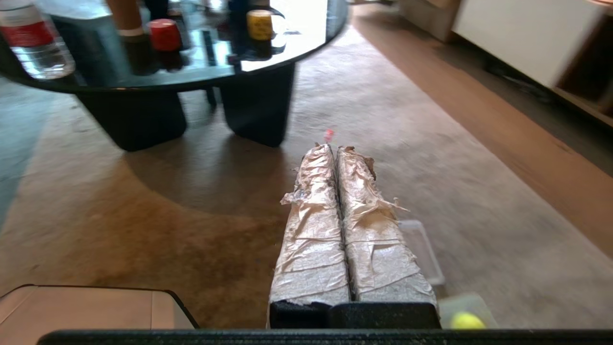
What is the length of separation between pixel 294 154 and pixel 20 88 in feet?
4.082

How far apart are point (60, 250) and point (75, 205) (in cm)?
15.1

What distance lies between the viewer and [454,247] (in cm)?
82.8

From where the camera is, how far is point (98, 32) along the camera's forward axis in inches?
27.55

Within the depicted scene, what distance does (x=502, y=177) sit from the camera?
1012 millimetres

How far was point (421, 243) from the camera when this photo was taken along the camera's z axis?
0.827 metres

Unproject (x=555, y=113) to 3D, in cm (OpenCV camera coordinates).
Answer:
(104.1, -25.6, 127.9)

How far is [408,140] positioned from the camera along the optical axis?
113.0 cm

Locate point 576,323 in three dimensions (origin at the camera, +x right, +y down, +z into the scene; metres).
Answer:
(0.616, 0.342, 0.699)

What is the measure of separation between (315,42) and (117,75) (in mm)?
409

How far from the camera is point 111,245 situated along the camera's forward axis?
31.84 inches

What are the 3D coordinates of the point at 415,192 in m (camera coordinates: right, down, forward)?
(0.338, 0.057, 0.957)

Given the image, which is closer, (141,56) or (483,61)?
(141,56)

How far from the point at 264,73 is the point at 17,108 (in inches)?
47.81

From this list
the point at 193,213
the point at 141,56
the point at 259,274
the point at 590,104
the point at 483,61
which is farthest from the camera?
the point at 483,61

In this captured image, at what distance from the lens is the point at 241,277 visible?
2.485 ft

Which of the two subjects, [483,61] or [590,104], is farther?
[483,61]

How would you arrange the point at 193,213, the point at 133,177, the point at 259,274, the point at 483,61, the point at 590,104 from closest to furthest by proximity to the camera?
the point at 259,274 → the point at 193,213 → the point at 133,177 → the point at 590,104 → the point at 483,61

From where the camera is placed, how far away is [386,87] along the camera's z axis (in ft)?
4.538

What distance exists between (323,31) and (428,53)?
3.655 ft

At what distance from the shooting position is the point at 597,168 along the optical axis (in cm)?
106.0

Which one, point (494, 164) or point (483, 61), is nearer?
point (494, 164)

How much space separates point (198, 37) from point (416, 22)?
5.287 feet
